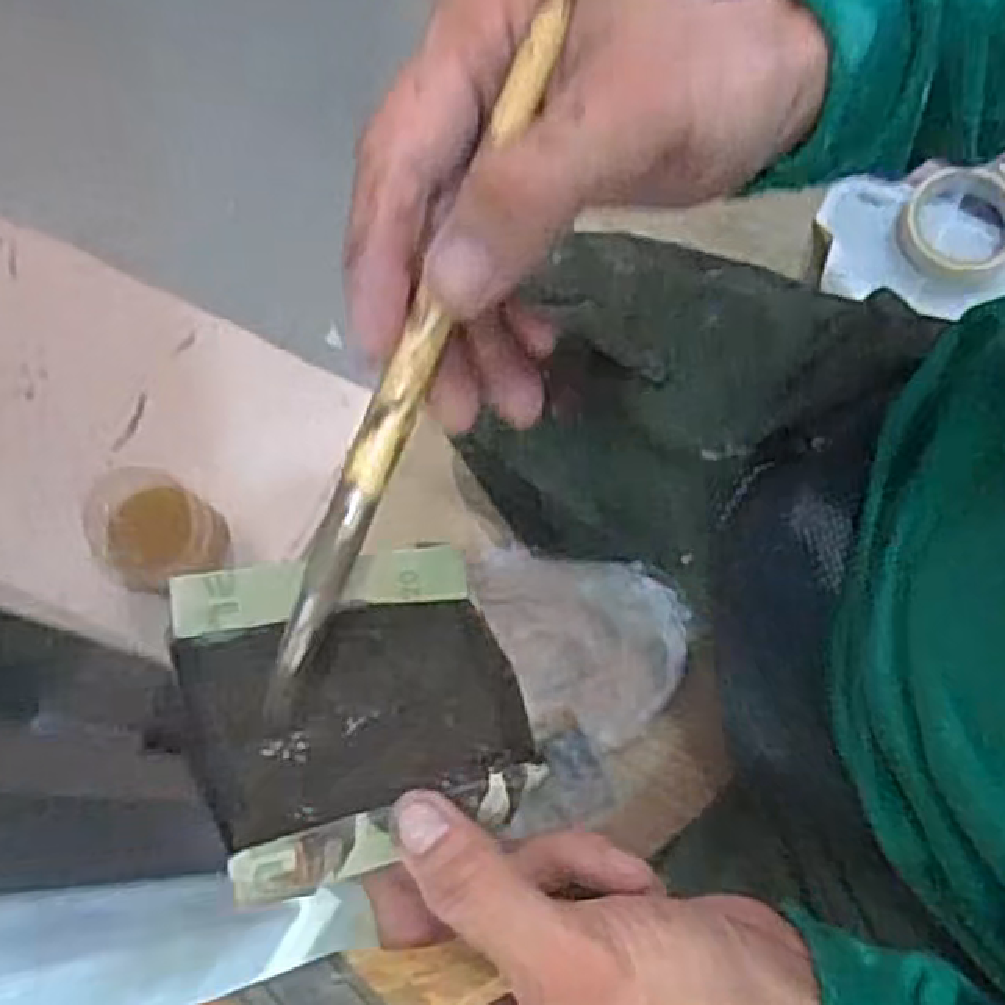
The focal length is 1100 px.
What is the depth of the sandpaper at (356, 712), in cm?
30.6
